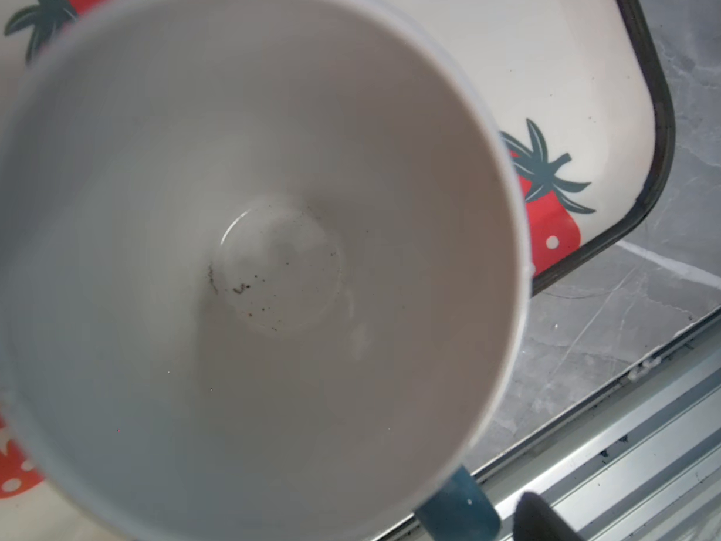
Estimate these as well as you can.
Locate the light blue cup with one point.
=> column 250, row 253
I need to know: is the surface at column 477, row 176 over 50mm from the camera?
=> Yep.
